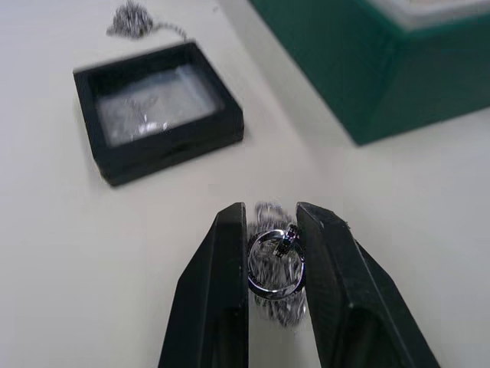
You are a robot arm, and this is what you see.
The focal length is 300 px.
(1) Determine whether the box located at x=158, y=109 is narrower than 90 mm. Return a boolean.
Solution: true
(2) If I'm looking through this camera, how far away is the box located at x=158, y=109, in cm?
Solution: 15.7
